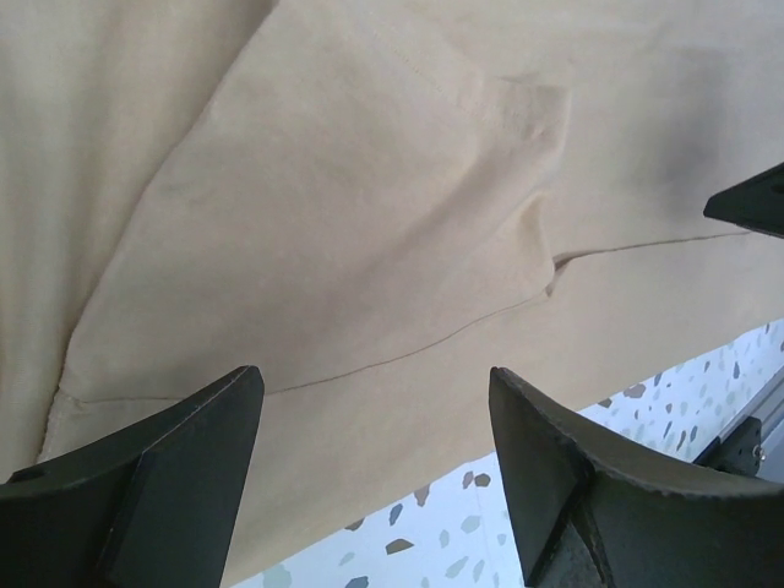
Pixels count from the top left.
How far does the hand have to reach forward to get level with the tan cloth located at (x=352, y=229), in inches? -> Approx. 3.0 inches.
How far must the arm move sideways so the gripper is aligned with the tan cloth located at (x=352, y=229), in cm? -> Approximately 1.1 centimeters left.
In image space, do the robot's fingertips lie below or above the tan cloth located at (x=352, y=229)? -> In the picture, the robot's fingertips are below the tan cloth located at (x=352, y=229).
